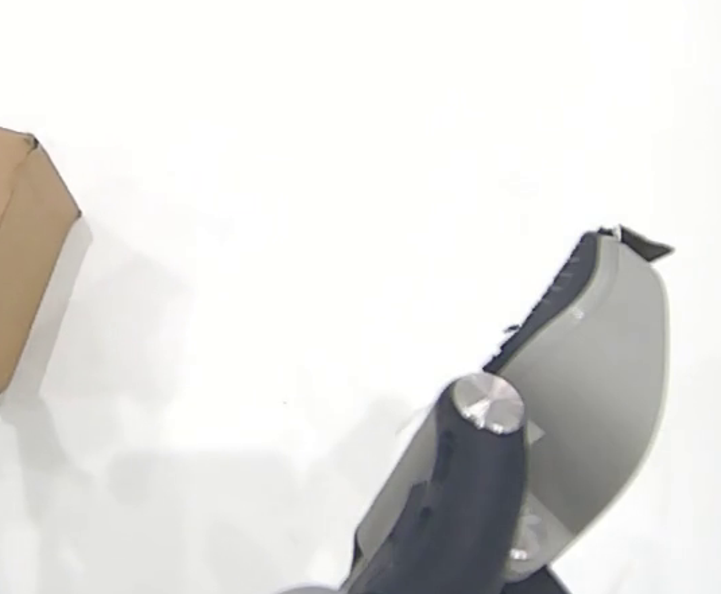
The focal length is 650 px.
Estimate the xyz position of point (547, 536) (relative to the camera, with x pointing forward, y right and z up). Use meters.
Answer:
(0.090, 0.021, -0.028)

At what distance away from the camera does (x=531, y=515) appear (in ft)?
0.29

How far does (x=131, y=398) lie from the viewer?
239 mm

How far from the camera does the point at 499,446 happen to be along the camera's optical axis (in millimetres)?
83

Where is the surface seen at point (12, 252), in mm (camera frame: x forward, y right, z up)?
(188, -110, 12)

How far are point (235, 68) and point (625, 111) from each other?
0.538 ft

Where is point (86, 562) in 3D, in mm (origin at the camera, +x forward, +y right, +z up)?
(228, -97, -98)

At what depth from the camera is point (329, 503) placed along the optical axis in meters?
0.25

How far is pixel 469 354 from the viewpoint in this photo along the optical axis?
26.8 centimetres

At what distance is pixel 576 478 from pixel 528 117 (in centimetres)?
22.8

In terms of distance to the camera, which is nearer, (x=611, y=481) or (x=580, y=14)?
(x=611, y=481)

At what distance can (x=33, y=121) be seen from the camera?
0.25 metres

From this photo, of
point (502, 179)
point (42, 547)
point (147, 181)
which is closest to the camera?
point (42, 547)

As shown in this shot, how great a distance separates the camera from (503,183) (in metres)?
0.28

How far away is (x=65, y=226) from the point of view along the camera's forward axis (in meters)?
0.23

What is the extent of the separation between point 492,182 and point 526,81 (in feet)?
0.16

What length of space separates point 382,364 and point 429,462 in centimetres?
17.7

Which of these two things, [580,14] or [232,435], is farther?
[580,14]

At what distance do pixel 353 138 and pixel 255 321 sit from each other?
0.09 meters

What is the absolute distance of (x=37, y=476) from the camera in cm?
22.8

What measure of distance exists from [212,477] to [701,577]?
0.572 feet

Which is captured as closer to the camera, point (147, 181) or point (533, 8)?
point (147, 181)

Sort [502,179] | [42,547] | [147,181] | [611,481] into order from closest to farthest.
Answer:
[611,481], [42,547], [147,181], [502,179]
